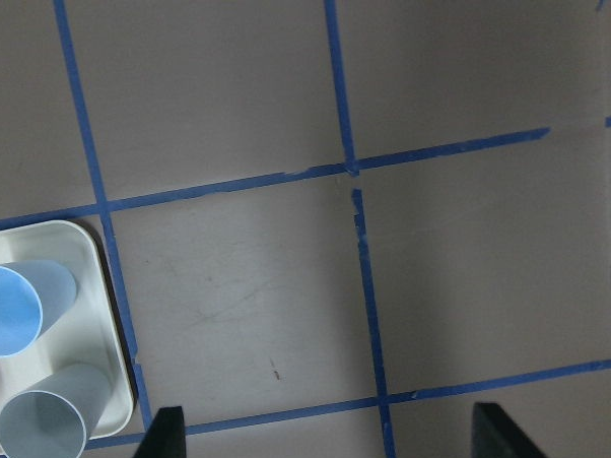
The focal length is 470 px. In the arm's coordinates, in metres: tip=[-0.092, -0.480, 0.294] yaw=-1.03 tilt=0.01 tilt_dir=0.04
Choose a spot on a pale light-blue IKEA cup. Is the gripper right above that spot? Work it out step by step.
Pale light-blue IKEA cup: at (14, 300)
Spot straight below the gripper: (303, 271)
Offset right in the picture ≈ -0.277 m
Offset up in the picture ≈ -0.019 m
Picture right, in the arm's axes = (cos(yaw), sin(yaw)) = (cos(-1.03), sin(-1.03)) = (0.515, -0.857)
Picture up, in the arm's axes = (-sin(yaw), cos(yaw)) = (0.857, 0.515)
Move = offset right · picture right + offset up · picture up = -0.277 · (0.515, -0.857) + (-0.019) · (0.857, 0.515) = (-0.159, 0.228) m
New position = tip + move = (-0.092, -0.480) + (-0.159, 0.228) = (-0.251, -0.252) m
Distance to move = √((-0.159)² + 0.228²) = 0.278 m
Lined up (within 0.02 m)? 0.278 ≥ 0.02, so no
